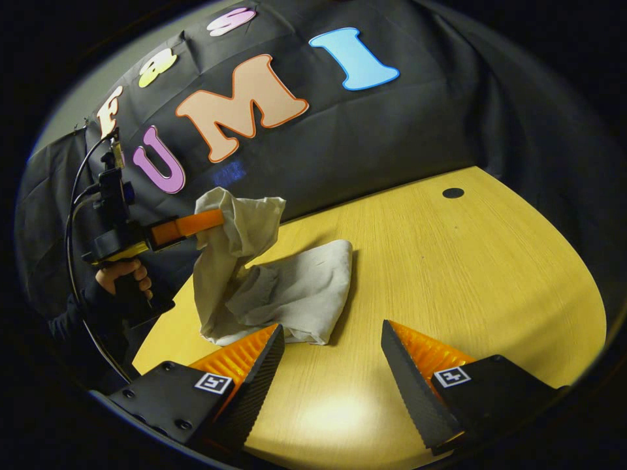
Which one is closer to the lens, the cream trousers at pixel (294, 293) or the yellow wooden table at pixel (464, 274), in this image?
yellow wooden table

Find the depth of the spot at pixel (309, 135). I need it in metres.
0.542

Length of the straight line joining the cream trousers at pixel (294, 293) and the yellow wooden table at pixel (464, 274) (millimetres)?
281

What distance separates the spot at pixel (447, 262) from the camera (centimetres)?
28.5

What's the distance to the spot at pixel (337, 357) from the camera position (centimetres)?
24.3

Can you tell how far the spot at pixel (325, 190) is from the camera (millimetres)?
661

